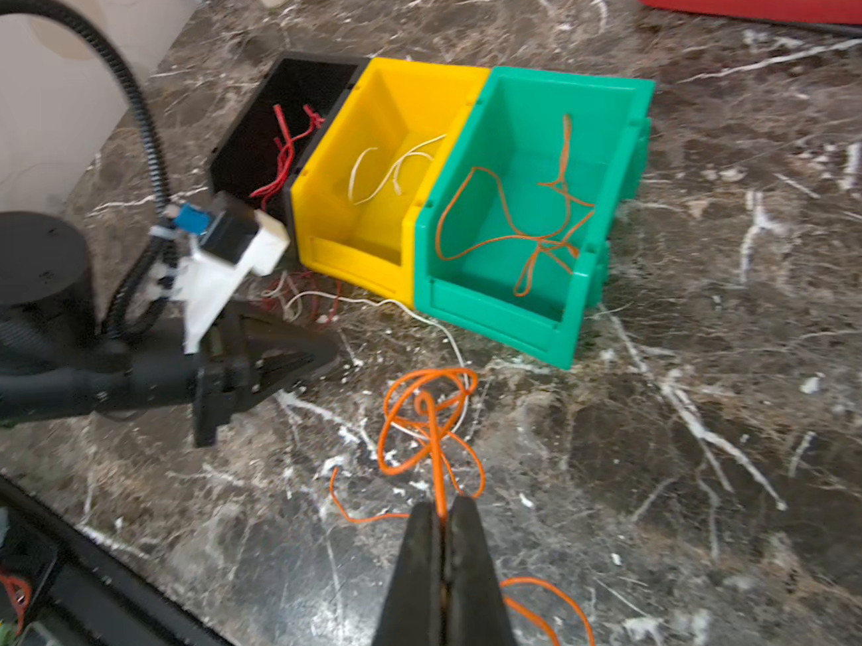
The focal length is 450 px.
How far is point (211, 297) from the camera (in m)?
0.283
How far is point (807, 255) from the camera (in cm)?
29.3
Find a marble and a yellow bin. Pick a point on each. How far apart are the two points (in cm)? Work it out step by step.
Marble: pixel (788, 479), depth ≈ 24.8 cm
Yellow bin: pixel (390, 138), depth ≈ 43.8 cm
Gap in the image plane ≈ 33.5 cm
Depth gap = 43.8 - 24.8 = 19.0 cm
Total distance = √(gap in the image plane² + depth gap²) = √(33.5² + 19.0²) = 38.5 cm
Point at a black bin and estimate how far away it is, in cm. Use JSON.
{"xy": [315, 80], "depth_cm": 45.9}
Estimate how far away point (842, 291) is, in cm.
27.8
